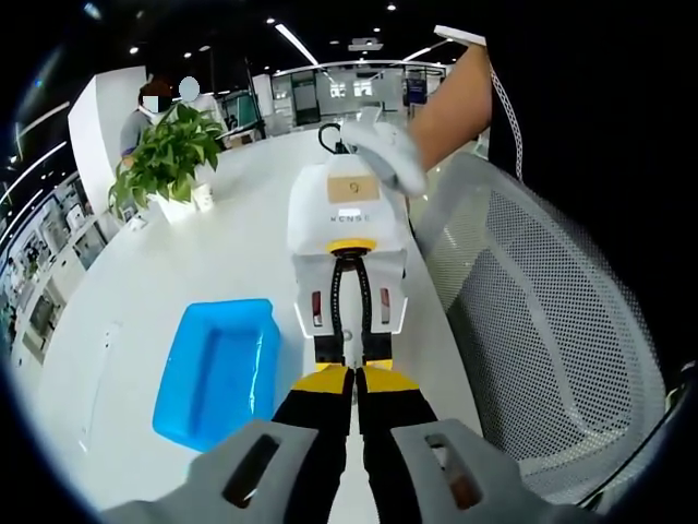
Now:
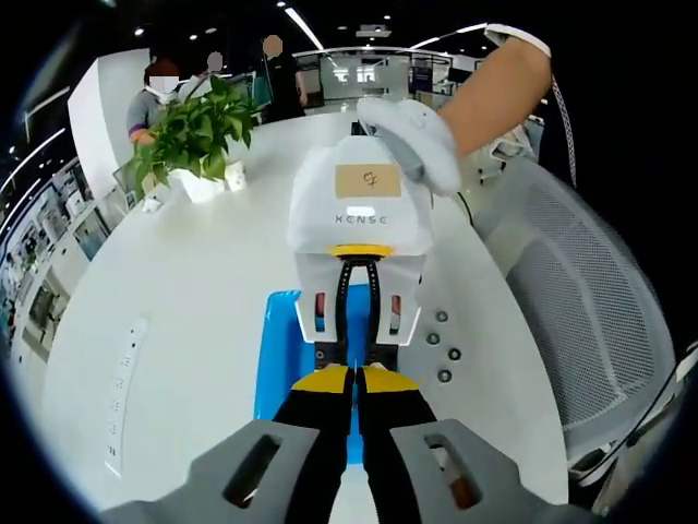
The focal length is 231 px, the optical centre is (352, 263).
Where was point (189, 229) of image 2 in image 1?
[161, 248]
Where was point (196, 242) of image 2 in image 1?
[163, 260]
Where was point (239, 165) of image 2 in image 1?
[205, 188]
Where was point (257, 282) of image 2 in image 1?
[197, 296]
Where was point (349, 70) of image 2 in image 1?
[346, 84]
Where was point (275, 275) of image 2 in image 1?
[211, 291]
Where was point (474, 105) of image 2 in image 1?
moved
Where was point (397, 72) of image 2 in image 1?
[392, 85]
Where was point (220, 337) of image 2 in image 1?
[162, 342]
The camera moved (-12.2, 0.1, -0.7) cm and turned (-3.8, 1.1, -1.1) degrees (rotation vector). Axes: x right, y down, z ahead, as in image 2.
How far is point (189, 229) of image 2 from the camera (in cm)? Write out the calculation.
In image 1: (161, 248)
Lens distortion: too large to triangulate
Estimated depth ~ 43.9 cm
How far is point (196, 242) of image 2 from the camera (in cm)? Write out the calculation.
In image 1: (163, 260)
Lens distortion: too large to triangulate
Estimated depth ~ 39.9 cm
